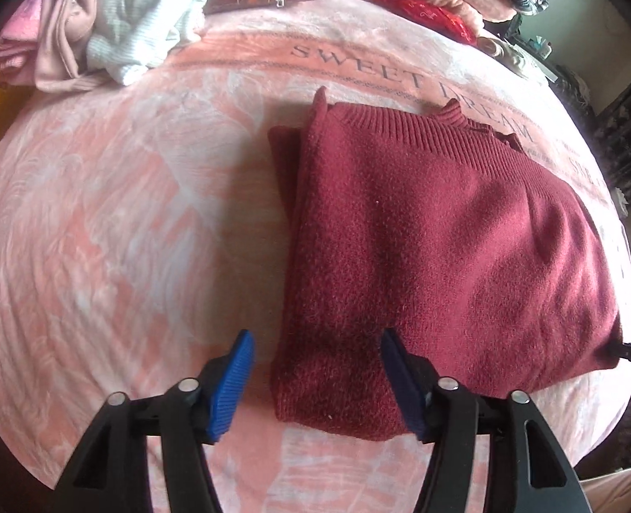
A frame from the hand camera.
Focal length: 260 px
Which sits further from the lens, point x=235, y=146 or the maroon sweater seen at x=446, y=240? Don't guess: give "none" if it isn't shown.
Point x=235, y=146.
